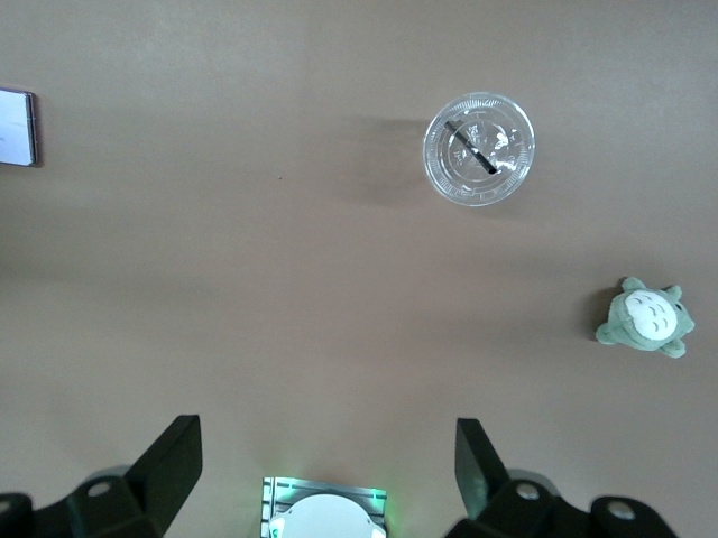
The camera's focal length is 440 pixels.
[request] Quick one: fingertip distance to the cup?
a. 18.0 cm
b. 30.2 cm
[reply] b
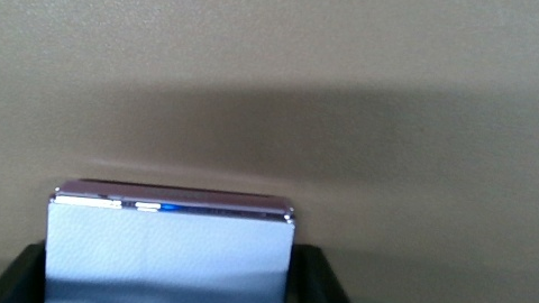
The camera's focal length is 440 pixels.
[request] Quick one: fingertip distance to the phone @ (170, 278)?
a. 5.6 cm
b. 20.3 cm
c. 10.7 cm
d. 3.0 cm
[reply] d
